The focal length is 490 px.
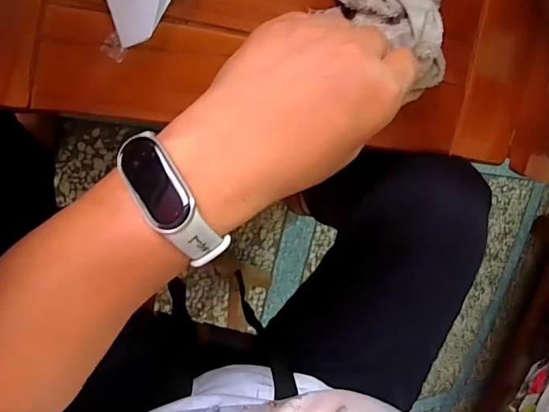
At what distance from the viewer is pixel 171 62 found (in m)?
0.318

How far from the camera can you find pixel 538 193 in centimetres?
126.7

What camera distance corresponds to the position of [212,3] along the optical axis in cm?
31.4

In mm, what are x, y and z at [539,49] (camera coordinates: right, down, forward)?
(296, -168, 463)

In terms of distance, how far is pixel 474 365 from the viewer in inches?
58.17

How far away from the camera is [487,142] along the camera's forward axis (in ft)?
1.593

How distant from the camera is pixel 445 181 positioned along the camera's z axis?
461 mm

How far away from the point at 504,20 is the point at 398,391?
0.405 metres

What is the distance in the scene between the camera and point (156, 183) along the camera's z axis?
0.194 metres

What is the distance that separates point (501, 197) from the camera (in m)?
1.177

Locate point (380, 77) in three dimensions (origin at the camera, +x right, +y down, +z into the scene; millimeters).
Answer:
(48, -58, 211)

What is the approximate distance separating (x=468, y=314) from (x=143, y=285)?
129.0 centimetres

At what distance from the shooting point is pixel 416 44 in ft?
1.054

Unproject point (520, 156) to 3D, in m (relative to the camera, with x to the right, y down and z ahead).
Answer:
(0.276, -0.050, 0.493)
